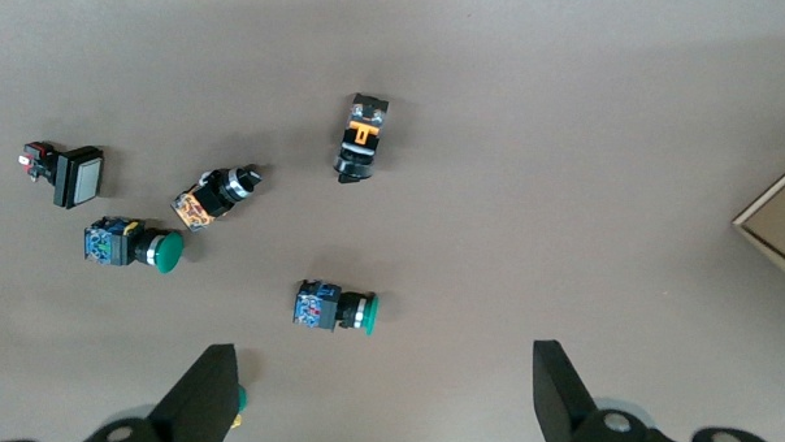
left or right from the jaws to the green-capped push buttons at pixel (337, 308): left
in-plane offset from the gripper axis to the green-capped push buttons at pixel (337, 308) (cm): left 6.5 and down 11.2
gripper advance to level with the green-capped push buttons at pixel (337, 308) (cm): 30.8
